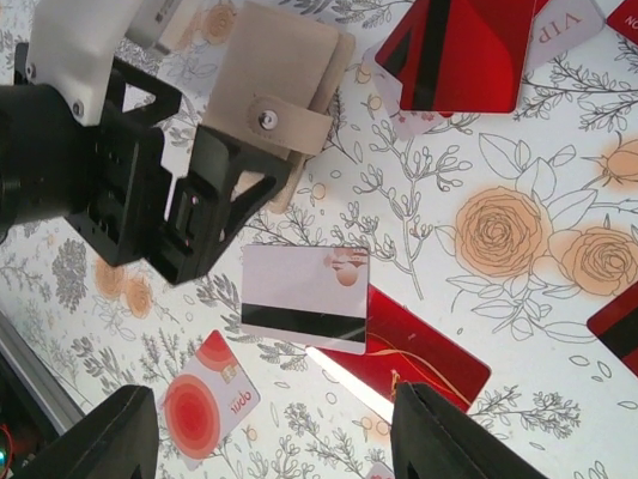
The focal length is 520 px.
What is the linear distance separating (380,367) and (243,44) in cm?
19.0

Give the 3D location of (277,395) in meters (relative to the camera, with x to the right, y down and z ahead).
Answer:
(-0.025, 0.090, 0.298)

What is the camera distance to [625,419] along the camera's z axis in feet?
0.676

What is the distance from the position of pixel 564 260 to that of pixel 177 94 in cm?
23.0

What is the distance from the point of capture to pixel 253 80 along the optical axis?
283mm

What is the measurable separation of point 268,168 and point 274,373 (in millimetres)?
125

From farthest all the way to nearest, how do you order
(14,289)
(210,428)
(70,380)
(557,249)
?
(14,289)
(70,380)
(210,428)
(557,249)

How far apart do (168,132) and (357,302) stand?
0.613 feet

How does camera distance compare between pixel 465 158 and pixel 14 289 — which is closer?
pixel 465 158

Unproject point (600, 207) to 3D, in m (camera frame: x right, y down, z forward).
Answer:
(0.109, -0.013, 0.211)

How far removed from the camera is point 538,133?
0.223 meters

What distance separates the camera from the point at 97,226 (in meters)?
0.216

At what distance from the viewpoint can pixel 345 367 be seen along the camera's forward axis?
0.897 ft

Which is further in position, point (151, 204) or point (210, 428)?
point (210, 428)

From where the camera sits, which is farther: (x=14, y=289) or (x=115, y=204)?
(x=14, y=289)

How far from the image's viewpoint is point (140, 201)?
0.205 meters

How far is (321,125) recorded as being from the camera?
261 millimetres

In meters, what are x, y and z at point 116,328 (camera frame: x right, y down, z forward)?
(-0.157, 0.069, 0.385)

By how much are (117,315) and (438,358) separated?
25.2 cm

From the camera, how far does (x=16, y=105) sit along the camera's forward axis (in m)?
0.179

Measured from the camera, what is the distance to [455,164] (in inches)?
9.53

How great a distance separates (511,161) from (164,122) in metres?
0.236

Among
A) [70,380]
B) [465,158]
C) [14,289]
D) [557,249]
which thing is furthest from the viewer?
[14,289]
